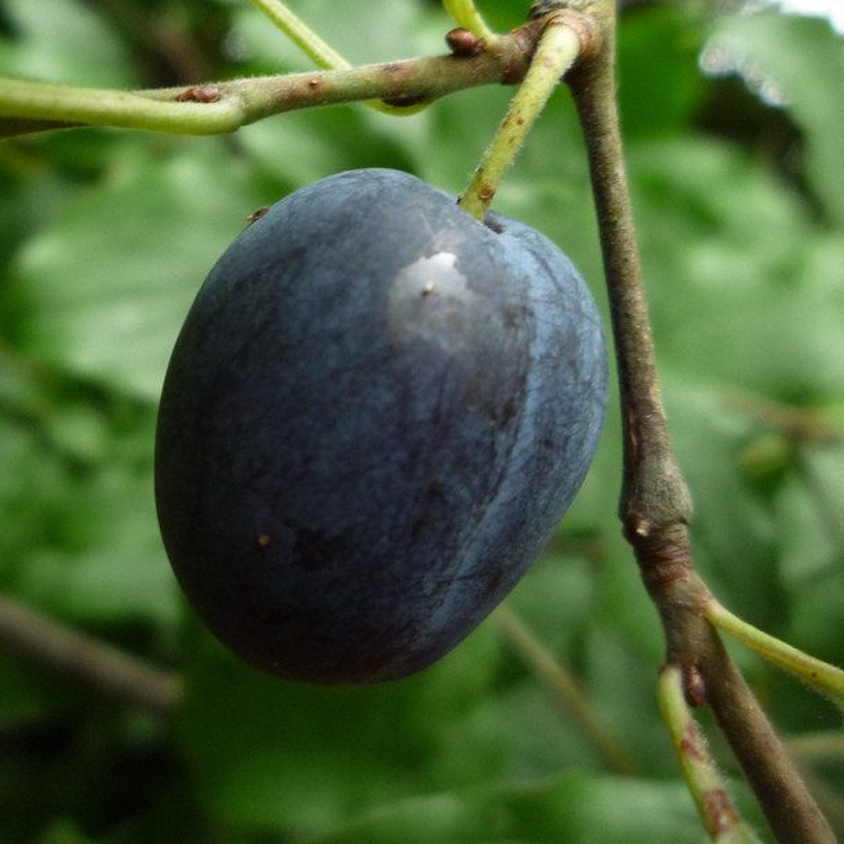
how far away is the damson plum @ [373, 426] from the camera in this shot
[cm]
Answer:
Approx. 10.9 cm.
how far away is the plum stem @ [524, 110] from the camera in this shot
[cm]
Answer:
Approx. 11.3 cm.
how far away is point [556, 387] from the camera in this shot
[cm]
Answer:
Approx. 11.5 cm.
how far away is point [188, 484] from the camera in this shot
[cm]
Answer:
Approx. 11.4 cm.
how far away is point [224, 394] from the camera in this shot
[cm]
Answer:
Approx. 11.2 cm.
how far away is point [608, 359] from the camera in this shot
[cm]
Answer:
Approx. 11.9 cm.
